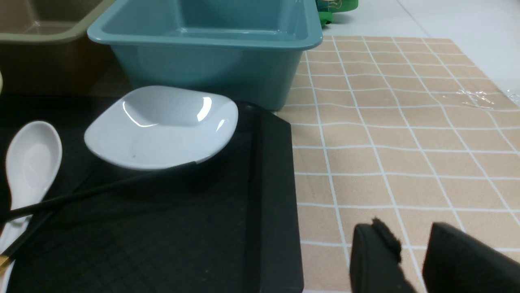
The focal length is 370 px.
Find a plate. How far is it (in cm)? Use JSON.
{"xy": [162, 126], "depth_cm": 38.5}
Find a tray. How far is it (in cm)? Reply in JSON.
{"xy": [183, 244], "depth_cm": 27.5}
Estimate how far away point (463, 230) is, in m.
0.299
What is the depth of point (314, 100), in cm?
45.4
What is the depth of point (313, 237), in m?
0.289
